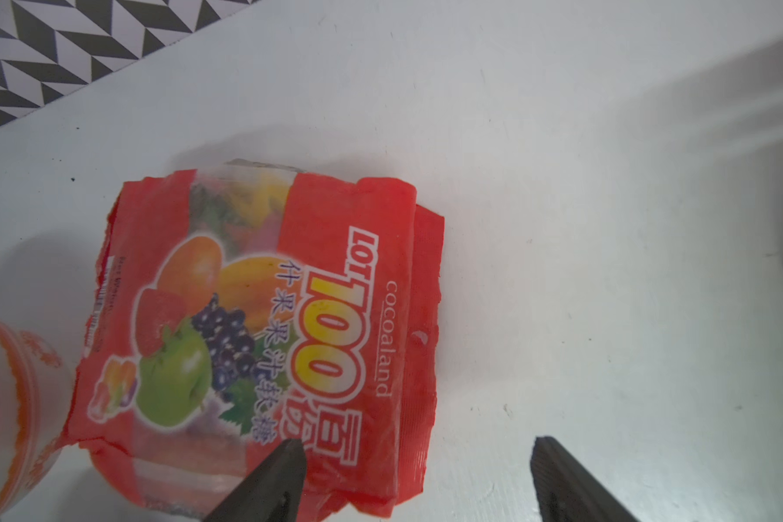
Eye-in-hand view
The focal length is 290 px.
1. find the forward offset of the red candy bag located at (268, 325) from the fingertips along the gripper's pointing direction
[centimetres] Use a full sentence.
For the fingertips to be even with the red candy bag located at (268, 325), the arm must advance 3.3 cm.
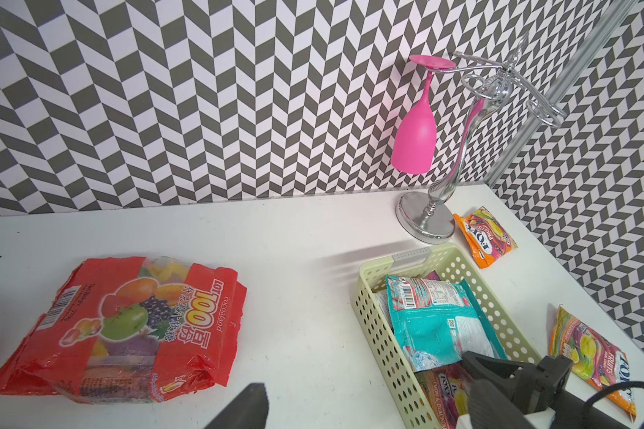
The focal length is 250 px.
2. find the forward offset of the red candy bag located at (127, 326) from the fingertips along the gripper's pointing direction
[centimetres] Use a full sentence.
For the fingertips to be even with the red candy bag located at (127, 326), the arm must advance 13.7 cm.
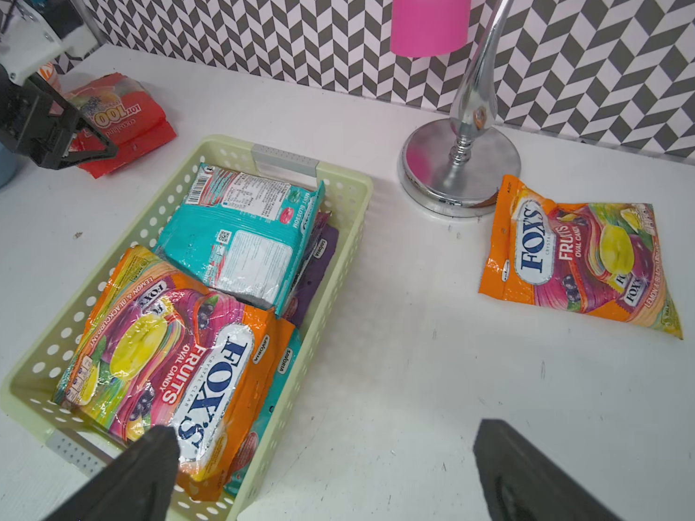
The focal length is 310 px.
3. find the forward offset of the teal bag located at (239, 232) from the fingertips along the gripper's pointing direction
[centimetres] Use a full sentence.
For the fingertips to be even with the teal bag located at (239, 232), the arm must advance 22.6 cm.
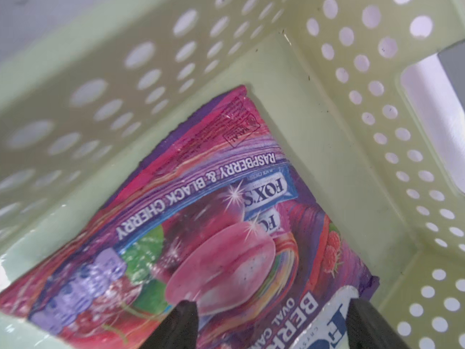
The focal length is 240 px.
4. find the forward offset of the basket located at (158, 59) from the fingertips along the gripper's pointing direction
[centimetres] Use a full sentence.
For the fingertips to be even with the basket located at (158, 59), the arm must advance 2.4 cm.
